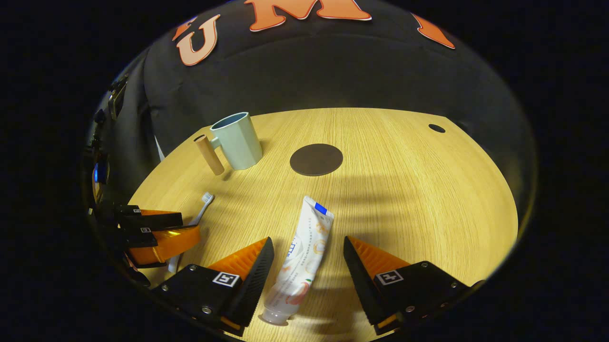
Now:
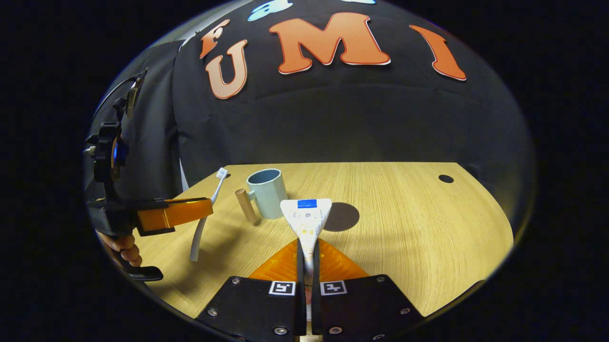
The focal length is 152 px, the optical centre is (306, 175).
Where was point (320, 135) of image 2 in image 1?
[295, 81]
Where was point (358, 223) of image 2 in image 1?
[342, 166]
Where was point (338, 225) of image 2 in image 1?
[319, 169]
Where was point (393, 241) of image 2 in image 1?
[386, 185]
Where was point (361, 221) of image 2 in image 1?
[345, 162]
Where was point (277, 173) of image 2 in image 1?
[243, 114]
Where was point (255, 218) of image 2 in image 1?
[223, 171]
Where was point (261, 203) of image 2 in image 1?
[228, 152]
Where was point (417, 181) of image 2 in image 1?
[405, 126]
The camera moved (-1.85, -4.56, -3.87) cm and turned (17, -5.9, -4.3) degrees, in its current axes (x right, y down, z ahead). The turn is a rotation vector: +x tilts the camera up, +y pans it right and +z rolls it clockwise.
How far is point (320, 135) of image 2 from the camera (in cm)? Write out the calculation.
Match in image 1: (295, 81)
Lens distortion: too large to triangulate
Depth by eye ≈ 49.6 cm
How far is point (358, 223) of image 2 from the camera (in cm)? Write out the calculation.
Match in image 1: (342, 166)
Lens distortion: too large to triangulate
Depth by eye ≈ 26.0 cm
